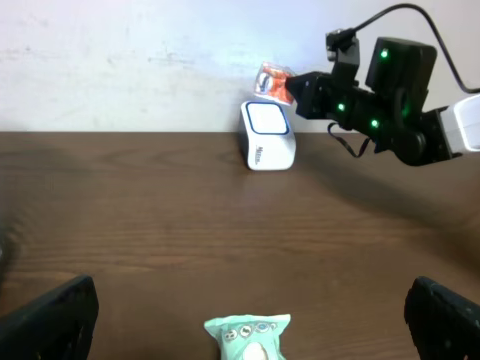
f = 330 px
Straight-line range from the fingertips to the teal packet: 0.237 meters.
